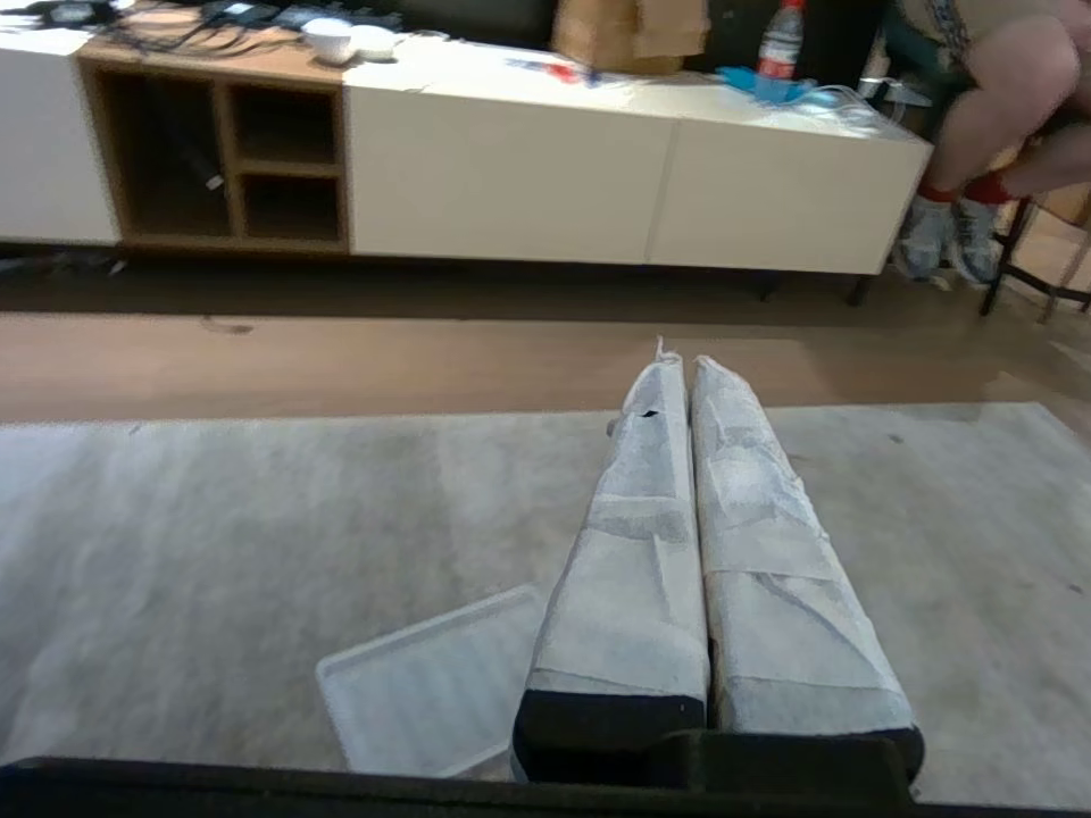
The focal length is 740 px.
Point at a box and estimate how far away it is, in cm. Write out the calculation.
Pixel: (622, 35)
Opposite edges: (554, 37), (705, 37)
Span in the image = 705 − 554 = 151 px
Physical span ≈ 32.3 cm
Depth = focal length × physical span / span in the image = 740 × 32.3 / 151 = 158.3 cm
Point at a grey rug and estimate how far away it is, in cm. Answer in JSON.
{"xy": [138, 564], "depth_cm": 87.8}
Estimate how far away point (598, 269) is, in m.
1.731
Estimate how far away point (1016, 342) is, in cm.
182.1
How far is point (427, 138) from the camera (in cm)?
126.4
